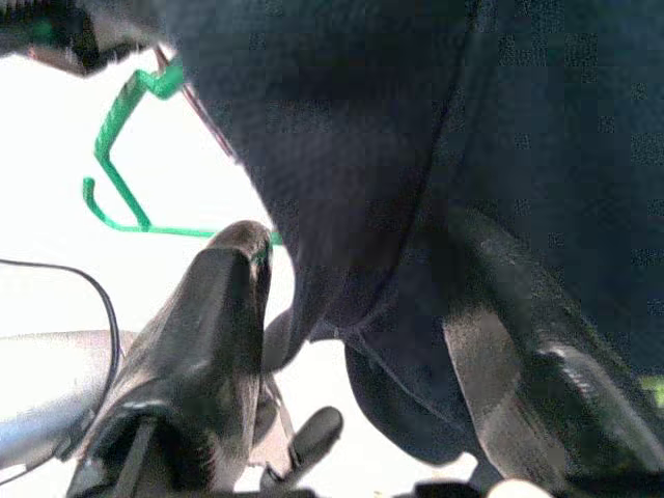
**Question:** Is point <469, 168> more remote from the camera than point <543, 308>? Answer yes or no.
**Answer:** Yes.

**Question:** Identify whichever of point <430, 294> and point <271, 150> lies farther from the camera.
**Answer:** Point <430, 294>.

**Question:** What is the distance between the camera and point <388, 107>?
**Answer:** 7.2 cm.

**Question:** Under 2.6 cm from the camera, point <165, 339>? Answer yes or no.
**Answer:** No.

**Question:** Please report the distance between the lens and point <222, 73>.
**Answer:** 6.1 cm.

